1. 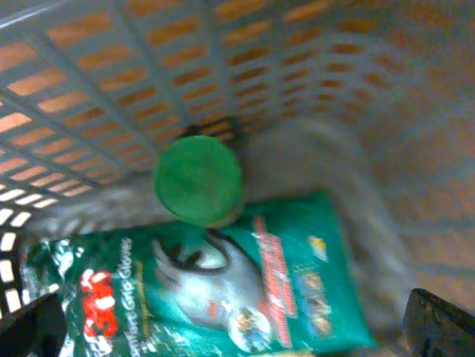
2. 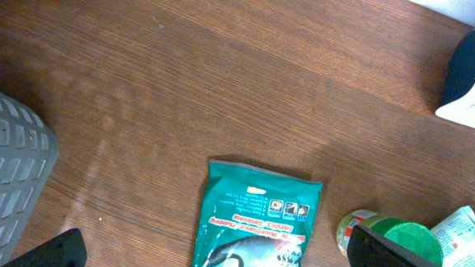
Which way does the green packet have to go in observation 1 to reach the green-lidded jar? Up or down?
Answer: Up
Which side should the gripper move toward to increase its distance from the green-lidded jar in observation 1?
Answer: Right
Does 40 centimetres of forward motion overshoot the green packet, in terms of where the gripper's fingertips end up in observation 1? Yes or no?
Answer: Yes
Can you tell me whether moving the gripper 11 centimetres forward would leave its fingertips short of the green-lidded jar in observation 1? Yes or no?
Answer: Yes
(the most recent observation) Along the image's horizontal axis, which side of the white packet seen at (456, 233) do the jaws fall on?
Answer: Left
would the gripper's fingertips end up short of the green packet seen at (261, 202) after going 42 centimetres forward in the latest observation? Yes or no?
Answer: No
